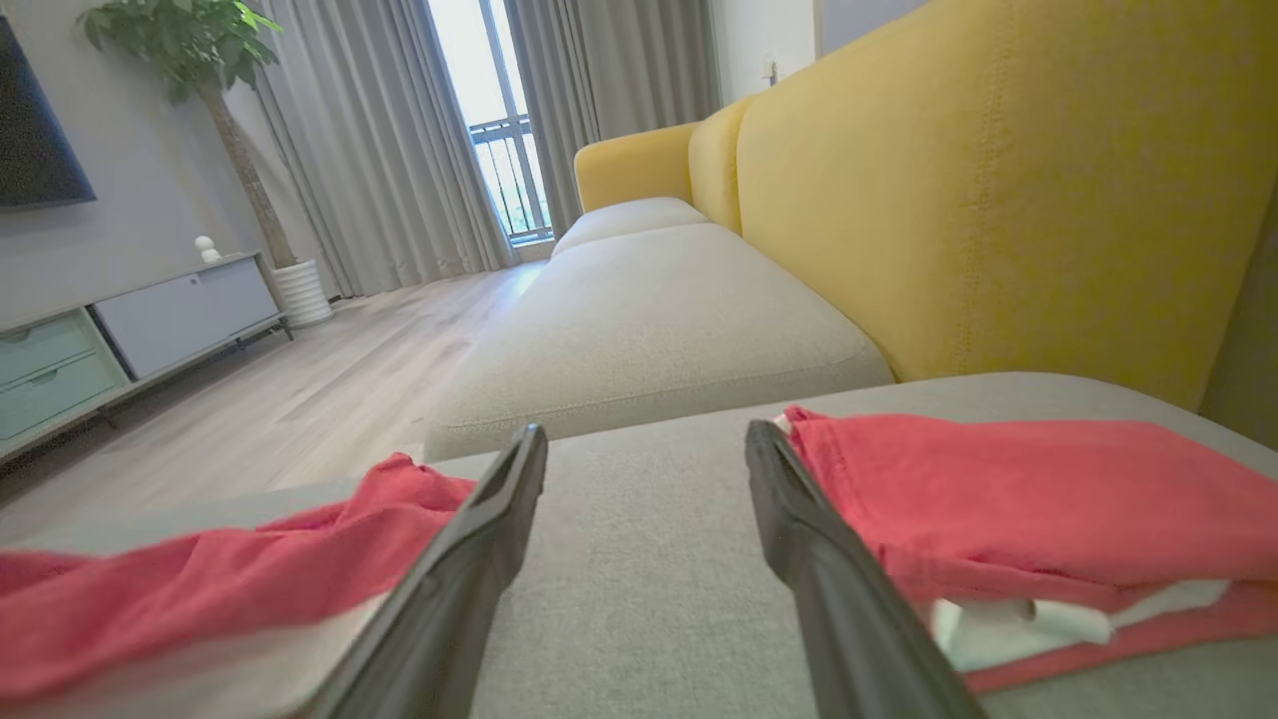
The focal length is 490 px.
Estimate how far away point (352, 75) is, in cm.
310.9
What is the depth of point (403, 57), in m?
3.090
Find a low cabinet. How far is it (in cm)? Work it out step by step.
Location: (130, 329)
Edges: (107, 297), (144, 387)
Size in the image = √((144 − 107)² + (387 − 297)²) = 97 px
Real size ≈ 35.9 cm
Depth = focal length × real size / size in the image = 490 × 35.9 / 97 = 181.4 cm
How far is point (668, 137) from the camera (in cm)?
249.9
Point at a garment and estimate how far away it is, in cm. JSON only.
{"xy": [199, 580], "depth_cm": 22.6}
